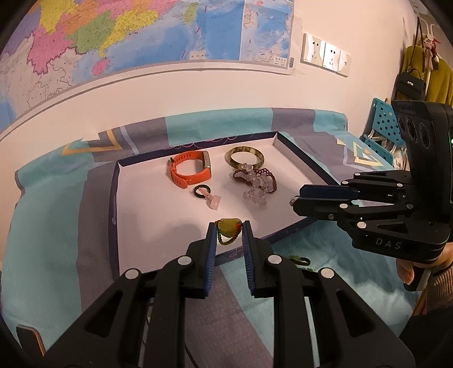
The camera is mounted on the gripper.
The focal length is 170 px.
Estimate the width of the orange watch: is it below 10 cm?
yep
To be at the orange watch, must the yellow pendant go farther from the camera or closer to it?
farther
